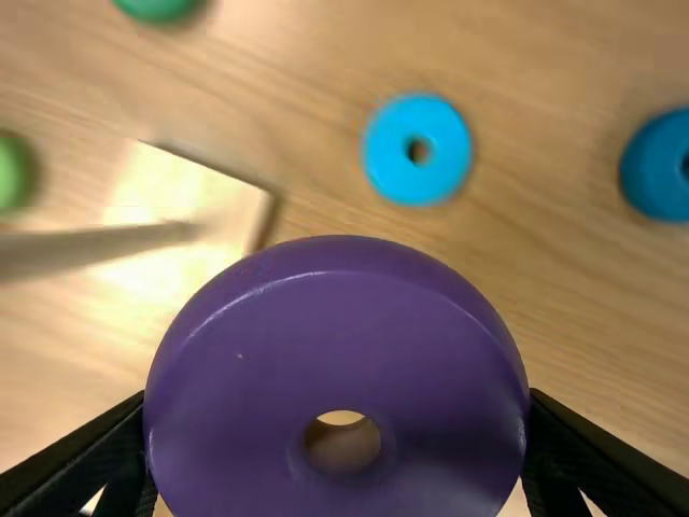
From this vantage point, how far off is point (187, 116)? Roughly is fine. 10 inches
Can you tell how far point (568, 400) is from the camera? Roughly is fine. 11 inches
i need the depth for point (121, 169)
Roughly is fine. 10 inches
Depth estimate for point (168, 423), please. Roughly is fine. 3 inches
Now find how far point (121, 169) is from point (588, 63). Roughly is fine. 11 inches
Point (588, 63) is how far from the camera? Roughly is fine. 10 inches
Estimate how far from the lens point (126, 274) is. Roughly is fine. 10 inches
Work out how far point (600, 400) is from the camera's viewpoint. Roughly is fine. 11 inches
